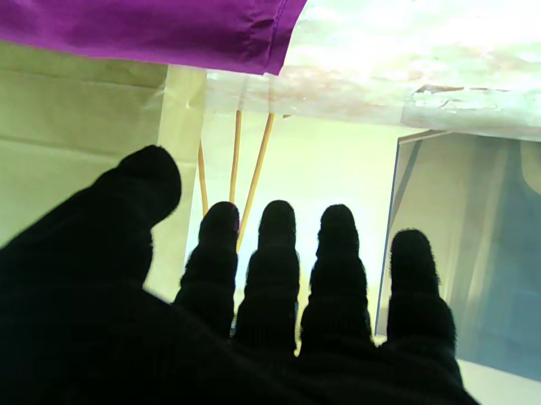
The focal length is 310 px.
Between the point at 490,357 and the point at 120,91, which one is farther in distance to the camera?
the point at 490,357

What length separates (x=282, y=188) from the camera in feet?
2.146

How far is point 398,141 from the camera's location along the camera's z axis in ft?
1.990

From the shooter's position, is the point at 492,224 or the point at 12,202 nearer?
the point at 12,202

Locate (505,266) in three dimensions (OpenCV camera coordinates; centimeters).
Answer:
(40.8, 11.2, 55.6)

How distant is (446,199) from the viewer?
0.589m

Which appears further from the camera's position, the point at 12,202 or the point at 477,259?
the point at 477,259

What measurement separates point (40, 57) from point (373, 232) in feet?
1.944

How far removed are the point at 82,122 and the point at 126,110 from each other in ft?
0.116

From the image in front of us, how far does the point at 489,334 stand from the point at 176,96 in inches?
25.86

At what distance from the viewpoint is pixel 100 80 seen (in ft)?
0.728

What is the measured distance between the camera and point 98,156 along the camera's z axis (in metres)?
0.224

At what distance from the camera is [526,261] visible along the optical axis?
1.773 feet

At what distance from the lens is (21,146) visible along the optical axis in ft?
0.734

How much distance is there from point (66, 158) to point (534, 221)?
67.4cm

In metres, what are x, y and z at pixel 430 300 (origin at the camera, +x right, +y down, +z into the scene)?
(0.057, 0.035, 0.114)

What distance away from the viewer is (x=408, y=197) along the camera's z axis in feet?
2.004

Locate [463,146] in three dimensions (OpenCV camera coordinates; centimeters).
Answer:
(34.4, -10.0, 56.6)

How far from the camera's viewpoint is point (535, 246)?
0.532 m

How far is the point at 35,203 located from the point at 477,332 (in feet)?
2.304

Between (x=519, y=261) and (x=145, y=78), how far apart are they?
0.640 meters
